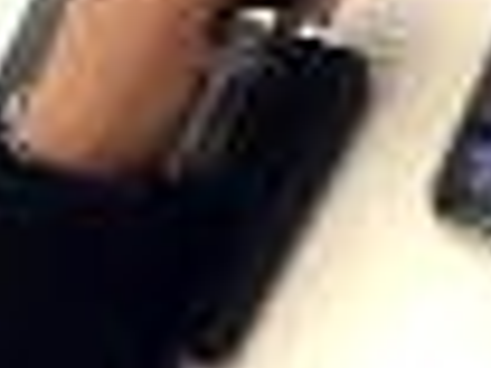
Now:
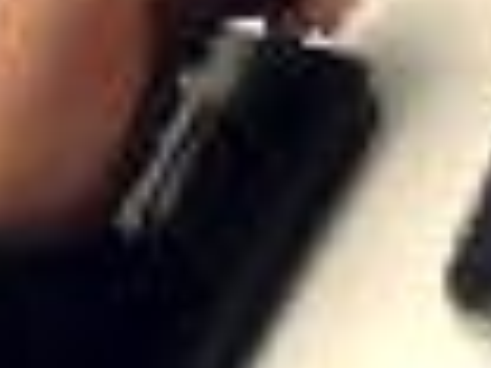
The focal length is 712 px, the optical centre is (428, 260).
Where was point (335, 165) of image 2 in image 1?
[336, 131]
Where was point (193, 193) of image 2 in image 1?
[224, 150]
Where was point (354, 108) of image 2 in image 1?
[347, 86]
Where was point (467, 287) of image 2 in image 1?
[444, 206]
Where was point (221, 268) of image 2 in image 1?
[257, 201]
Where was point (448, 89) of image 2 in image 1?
[420, 71]
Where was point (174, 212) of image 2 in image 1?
[208, 163]
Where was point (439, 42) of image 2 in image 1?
[410, 35]
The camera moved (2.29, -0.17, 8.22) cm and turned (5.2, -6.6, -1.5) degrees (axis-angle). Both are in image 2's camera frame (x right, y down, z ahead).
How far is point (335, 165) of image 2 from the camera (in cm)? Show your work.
Same point in image 1: (336, 131)
Lens distortion: small
With the camera's turn undone = (336, 131) rotated by (-5.2, 6.6, 1.5) degrees = (422, 196)
Shift in x = 422 − 335 = 87 px
Pixels from centre = 422 − 428 = -6 px
Depth = (focal length × move right − pixels from centre × move ahead) ÷ shift = (712 × 2.29 − (-6) × 8.22) ÷ 87 = (1630.48 − (-49.32)) ÷ 87 = 1679.8 ÷ 87 = 19.3 cm
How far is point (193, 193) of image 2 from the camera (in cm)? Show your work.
Same point in image 1: (224, 150)
Lens distortion: too large to triangulate
Depth by eye ≈ 21.1 cm
